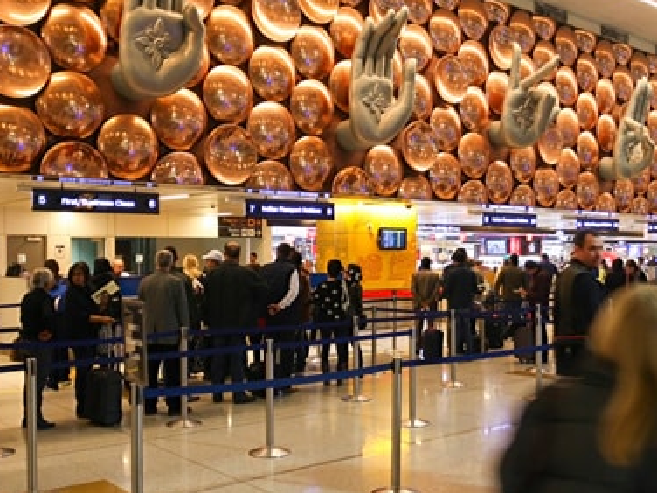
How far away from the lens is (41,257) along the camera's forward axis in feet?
46.4

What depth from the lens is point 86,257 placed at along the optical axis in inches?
566

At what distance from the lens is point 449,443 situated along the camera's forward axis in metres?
6.92

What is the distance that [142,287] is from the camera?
28.0 feet

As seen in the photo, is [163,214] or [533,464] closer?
[533,464]

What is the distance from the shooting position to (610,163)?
50.3 ft

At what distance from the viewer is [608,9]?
14.8m

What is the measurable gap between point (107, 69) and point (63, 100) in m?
0.72

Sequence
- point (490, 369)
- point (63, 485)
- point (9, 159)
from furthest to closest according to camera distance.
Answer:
point (490, 369), point (9, 159), point (63, 485)

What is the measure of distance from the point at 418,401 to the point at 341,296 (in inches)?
77.2

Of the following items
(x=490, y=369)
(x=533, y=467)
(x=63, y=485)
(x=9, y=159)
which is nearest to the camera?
(x=533, y=467)

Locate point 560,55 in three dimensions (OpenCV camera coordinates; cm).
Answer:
(444, -364, 1481)

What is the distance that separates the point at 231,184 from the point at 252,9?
231 cm

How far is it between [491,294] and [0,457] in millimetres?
9030

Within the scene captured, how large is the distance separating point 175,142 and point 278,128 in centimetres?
149

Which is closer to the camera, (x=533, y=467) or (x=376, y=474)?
(x=533, y=467)

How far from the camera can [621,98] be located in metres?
15.9

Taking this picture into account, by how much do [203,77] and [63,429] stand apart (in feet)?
15.1

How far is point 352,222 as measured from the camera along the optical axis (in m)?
12.6

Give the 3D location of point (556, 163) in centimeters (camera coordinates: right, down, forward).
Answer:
(429, -155, 1450)

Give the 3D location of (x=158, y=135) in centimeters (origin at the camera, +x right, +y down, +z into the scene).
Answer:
(-202, -133, 971)

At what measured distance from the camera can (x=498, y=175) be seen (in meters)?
13.4
